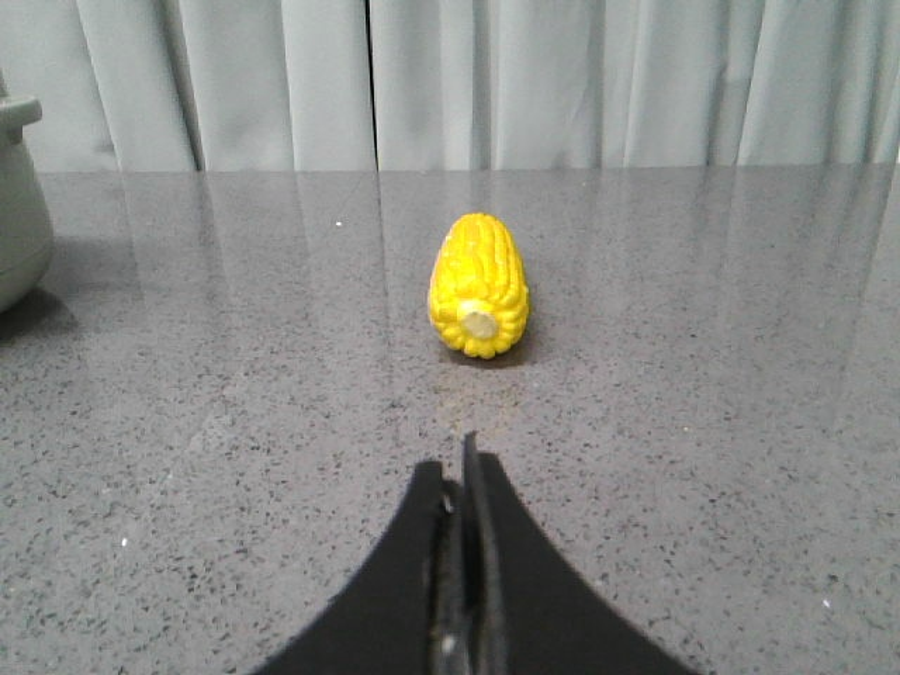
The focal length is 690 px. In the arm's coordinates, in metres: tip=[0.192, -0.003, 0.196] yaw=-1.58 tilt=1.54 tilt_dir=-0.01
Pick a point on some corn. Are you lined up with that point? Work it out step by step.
Corn: at (478, 284)
Going straight down, the gripper lands: below the image
Error right in the image ~ 0.010 m
Error up in the image ~ 0.219 m
Image right, in the arm's axes = (cos(yaw), sin(yaw)) = (cos(-1.58), sin(-1.58)) = (-0.009, -1.000)
Image up, in the arm's axes = (-sin(yaw), cos(yaw)) = (1.000, -0.009)
Move = error right * image right + error up * image up = 0.010 * (-0.009, -1.000) + 0.219 * (1.000, -0.009) = (0.219, -0.012) m
Goal = tip + move = (0.192, -0.003) + (0.219, -0.012) = (0.411, -0.015) m
Length of the move = sqrt(0.219**2 + (-0.012)**2) = 0.219 m
Lined up (within 0.02 m)? 0.219 >= 0.02, so no
